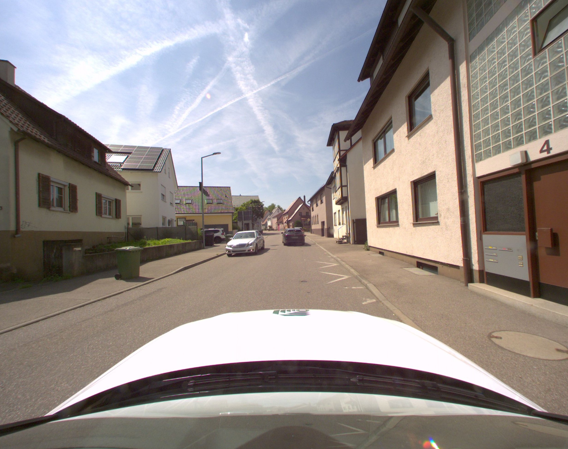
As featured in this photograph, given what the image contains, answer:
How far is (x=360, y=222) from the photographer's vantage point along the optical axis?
53.9ft

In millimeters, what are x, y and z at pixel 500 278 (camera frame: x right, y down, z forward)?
(3992, 988, 4029)

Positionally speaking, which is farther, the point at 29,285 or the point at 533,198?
the point at 29,285

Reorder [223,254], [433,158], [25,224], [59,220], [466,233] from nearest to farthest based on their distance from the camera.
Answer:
1. [466,233]
2. [433,158]
3. [25,224]
4. [59,220]
5. [223,254]

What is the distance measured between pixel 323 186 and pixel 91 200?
75.7 feet

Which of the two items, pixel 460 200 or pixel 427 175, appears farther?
pixel 427 175

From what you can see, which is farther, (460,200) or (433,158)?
(433,158)

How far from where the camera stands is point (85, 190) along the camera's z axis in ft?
39.6

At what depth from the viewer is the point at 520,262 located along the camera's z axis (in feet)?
11.9

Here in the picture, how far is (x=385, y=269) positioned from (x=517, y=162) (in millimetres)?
4113

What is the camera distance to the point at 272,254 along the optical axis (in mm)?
12901

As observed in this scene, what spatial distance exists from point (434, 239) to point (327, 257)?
18.4ft

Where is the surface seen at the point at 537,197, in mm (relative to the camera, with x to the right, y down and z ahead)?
(3923, -414, 3370)

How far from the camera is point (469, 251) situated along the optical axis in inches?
185

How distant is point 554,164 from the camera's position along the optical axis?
10.3ft

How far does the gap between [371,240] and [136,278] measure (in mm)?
10424

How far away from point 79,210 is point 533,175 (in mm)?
16405

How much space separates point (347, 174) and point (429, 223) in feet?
36.9

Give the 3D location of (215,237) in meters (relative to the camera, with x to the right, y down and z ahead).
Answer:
(-7.40, 1.35, 24.26)

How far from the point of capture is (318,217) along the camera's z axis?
3436 centimetres

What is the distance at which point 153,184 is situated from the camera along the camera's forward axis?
64.8ft

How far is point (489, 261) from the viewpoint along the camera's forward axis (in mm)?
4219

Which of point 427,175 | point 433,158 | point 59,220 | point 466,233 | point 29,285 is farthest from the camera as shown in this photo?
point 59,220
